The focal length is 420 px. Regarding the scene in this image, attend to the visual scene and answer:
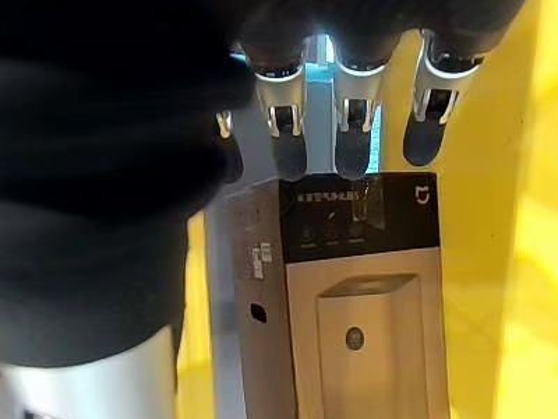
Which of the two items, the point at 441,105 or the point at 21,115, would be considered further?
the point at 441,105

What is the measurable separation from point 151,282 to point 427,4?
0.229ft

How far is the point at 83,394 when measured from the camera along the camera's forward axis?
8.7 cm

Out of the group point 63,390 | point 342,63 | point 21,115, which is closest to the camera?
point 21,115

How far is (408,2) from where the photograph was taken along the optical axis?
73 mm

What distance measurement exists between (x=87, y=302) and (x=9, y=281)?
12mm

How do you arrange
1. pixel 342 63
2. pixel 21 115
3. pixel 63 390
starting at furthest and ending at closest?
pixel 342 63, pixel 63 390, pixel 21 115

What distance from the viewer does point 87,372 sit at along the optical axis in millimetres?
85

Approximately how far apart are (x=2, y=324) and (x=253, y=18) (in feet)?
0.212

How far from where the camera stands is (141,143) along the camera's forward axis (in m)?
0.064

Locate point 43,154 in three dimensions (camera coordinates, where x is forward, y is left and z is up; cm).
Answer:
(5.9, 3.0, 0.7)

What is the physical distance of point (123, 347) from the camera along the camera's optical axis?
0.084 meters

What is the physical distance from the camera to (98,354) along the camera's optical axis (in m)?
0.082

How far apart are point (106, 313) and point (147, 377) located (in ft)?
0.075

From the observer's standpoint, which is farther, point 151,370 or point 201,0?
point 151,370

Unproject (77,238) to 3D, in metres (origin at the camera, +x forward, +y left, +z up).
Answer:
(0.065, 0.030, -0.004)

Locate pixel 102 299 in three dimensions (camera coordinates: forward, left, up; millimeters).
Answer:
(74, 30, -16)

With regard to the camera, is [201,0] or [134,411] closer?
[201,0]

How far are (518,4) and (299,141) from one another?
0.087 metres

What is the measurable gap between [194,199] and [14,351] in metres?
0.042

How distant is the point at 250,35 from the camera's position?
0.077 meters

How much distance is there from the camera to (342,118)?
0.508 ft

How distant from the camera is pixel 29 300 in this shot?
7.1cm
